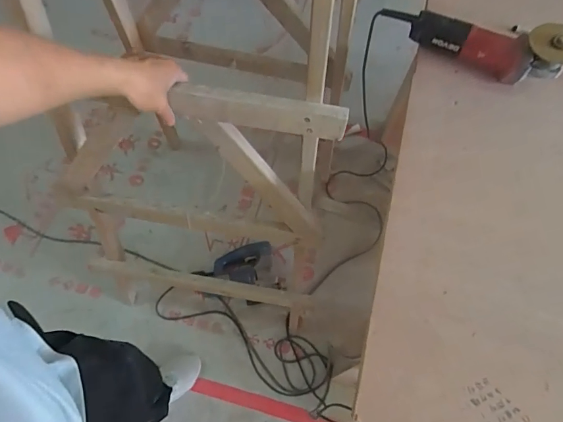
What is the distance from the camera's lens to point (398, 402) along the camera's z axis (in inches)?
20.98

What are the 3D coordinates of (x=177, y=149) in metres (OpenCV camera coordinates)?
(-0.397, -0.234, 1.582)

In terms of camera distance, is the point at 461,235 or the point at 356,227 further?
the point at 356,227

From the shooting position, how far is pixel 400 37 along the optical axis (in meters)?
1.804

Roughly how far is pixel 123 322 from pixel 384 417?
97.4 centimetres

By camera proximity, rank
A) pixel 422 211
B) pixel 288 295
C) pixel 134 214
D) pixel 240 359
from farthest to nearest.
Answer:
pixel 240 359 → pixel 288 295 → pixel 134 214 → pixel 422 211

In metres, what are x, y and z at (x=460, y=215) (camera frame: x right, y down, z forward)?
(0.282, 0.008, 0.659)

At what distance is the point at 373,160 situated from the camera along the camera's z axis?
1.626 metres

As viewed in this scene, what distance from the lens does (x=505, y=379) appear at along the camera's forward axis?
543 millimetres

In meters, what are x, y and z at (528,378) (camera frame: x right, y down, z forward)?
(0.326, 0.222, 0.545)

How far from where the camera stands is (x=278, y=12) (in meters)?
0.850

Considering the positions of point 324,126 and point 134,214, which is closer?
point 324,126

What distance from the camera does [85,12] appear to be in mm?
1975

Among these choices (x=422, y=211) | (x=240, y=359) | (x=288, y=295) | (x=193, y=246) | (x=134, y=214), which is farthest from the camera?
(x=193, y=246)

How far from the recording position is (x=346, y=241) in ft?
4.764

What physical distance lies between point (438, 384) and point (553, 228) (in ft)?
1.025

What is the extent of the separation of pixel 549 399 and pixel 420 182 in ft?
1.139

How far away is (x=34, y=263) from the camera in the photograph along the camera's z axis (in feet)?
4.377

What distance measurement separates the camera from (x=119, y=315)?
127.3 cm

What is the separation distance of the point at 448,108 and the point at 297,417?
0.919 m

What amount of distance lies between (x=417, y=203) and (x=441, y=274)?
4.70 inches

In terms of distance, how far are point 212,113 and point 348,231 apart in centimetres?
93.1
